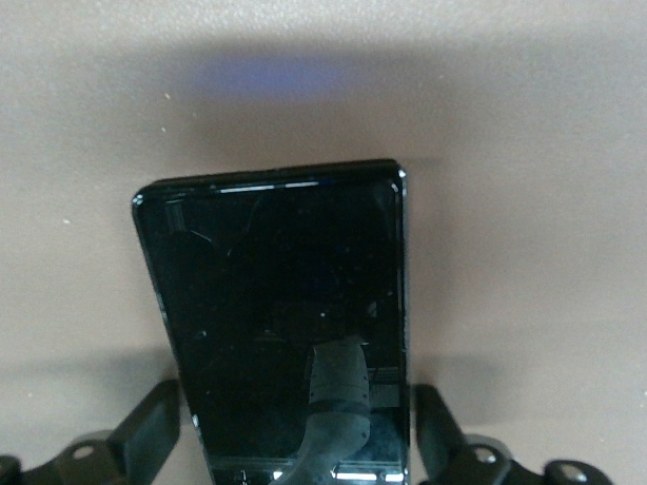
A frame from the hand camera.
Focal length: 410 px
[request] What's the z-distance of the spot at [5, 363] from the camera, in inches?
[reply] 5.4 in.
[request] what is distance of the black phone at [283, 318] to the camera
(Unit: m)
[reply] 0.117 m.
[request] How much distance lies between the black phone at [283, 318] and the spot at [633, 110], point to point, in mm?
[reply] 106 mm.
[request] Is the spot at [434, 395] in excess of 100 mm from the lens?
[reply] Yes.
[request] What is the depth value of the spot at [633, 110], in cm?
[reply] 10.0 cm.
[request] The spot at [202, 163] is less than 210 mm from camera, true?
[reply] Yes.
